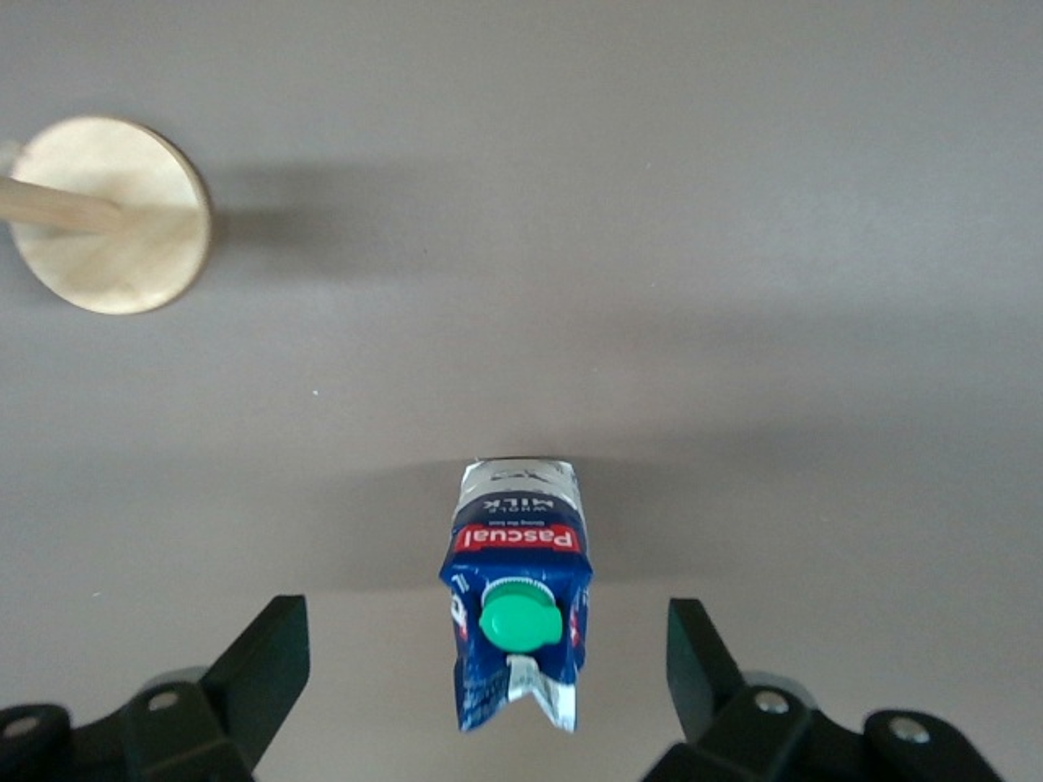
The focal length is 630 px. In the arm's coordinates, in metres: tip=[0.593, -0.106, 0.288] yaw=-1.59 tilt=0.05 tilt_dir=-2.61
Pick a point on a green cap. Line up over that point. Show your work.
Green cap: pixel (519, 619)
Spot straight below the gripper: (501, 431)
Offset right in the picture: about 0.009 m
Offset up in the picture: about -0.045 m
Picture right, in the arm's axes = (cos(yaw), sin(yaw)) = (cos(-1.59), sin(-1.59)) = (-0.019, -1.000)
Picture up, in the arm's axes = (-sin(yaw), cos(yaw)) = (1.000, -0.019)
Move = offset right * picture right + offset up * picture up = 0.009 * (-0.019, -1.000) + (-0.045) * (1.000, -0.019) = (-0.045, -0.008) m
New position = tip + move = (0.593, -0.106) + (-0.045, -0.008) = (0.548, -0.114) m
Distance to move = sqrt((-0.045)^2 + (-0.008)^2) = 0.046 m
Lined up already (within 0.02 m)? 0.046 >= 0.02, so no
